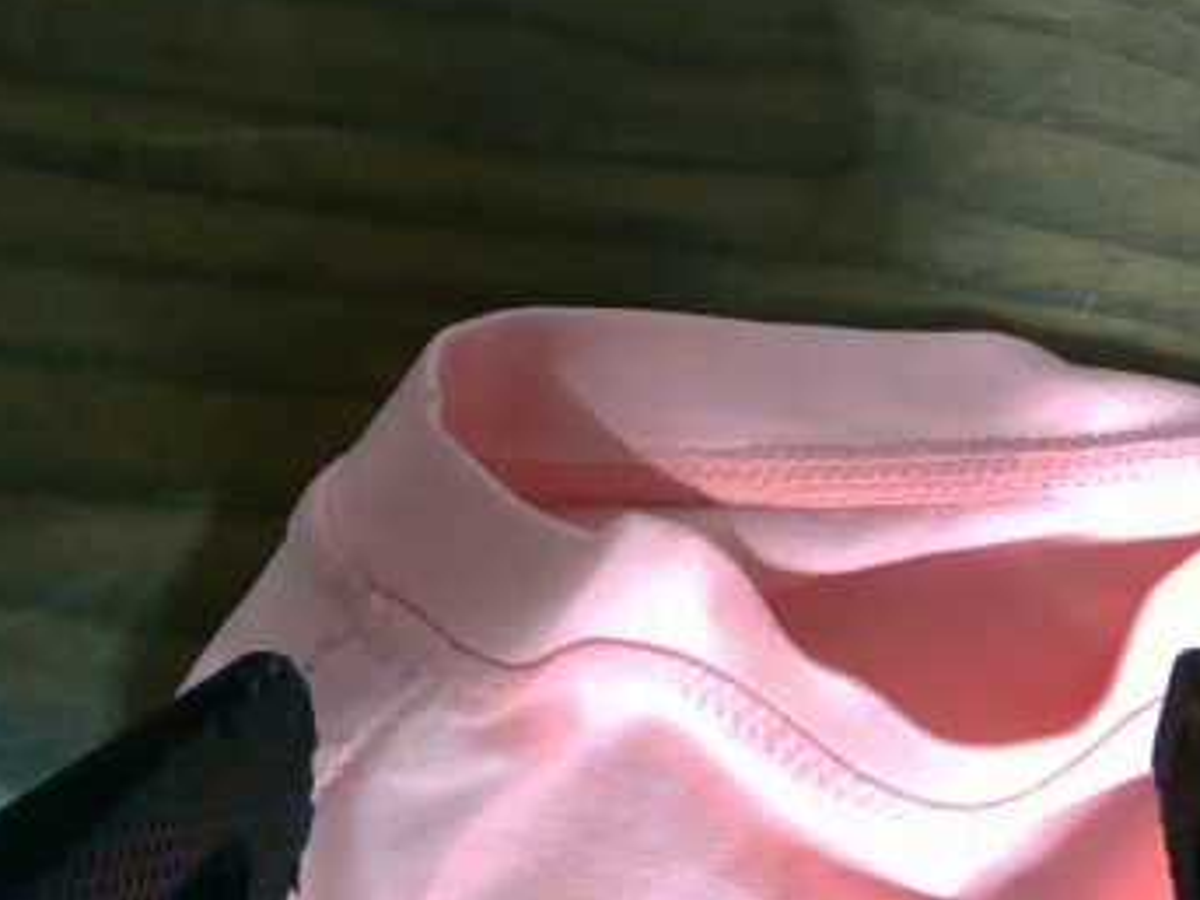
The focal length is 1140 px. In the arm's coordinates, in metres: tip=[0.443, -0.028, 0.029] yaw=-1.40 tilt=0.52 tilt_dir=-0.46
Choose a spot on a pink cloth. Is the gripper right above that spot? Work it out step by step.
Pink cloth: at (732, 597)
Going straight down, the gripper lands at: (630, 617)
Offset right in the image ≈ 0.011 m
Offset up in the image ≈ 0.000 m
Image right, in the arm's axes = (cos(yaw), sin(yaw)) = (cos(-1.40), sin(-1.40)) = (0.170, -0.985)
Image up, in the arm's axes = (-sin(yaw), cos(yaw)) = (0.985, 0.170)
Move = offset right × image right + offset up × image up = 0.011 × (0.170, -0.985) + 0.000 × (0.985, 0.170) = (0.002, -0.011) m
Goal = tip + move = (0.443, -0.028) + (0.002, -0.011) = (0.445, -0.039) m
Distance to move = √(0.002² + (-0.011)²) = 0.011 m
Lined up (within 0.02 m)? 0.011 < 0.02, so yes
